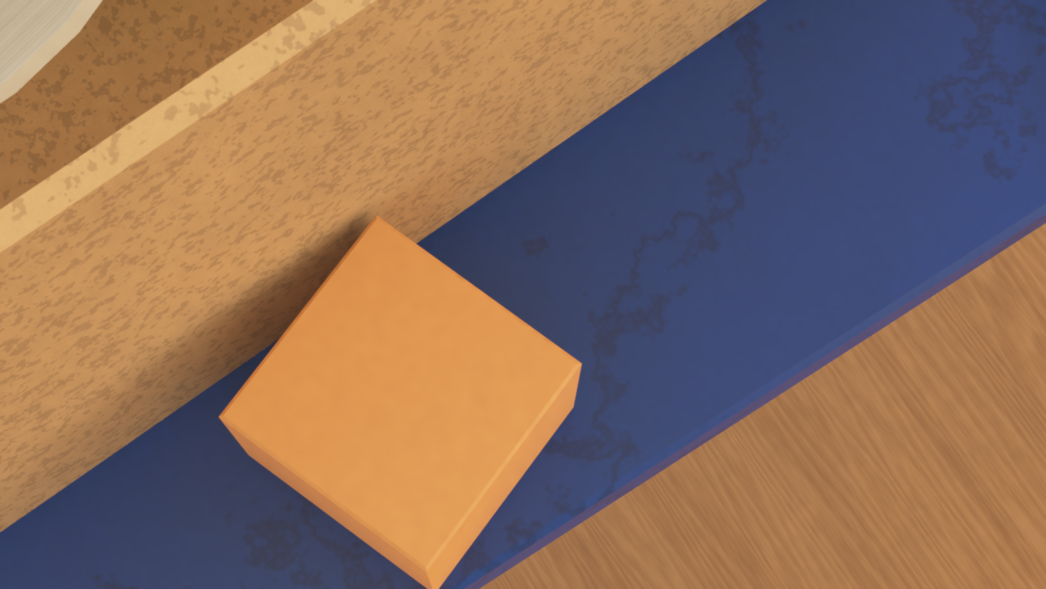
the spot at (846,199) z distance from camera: 53.2 cm
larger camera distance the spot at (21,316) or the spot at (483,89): the spot at (483,89)
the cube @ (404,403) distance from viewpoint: 46.0 cm
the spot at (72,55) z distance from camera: 53.5 cm
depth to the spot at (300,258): 47.2 cm
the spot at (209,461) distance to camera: 51.5 cm
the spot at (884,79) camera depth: 53.9 cm
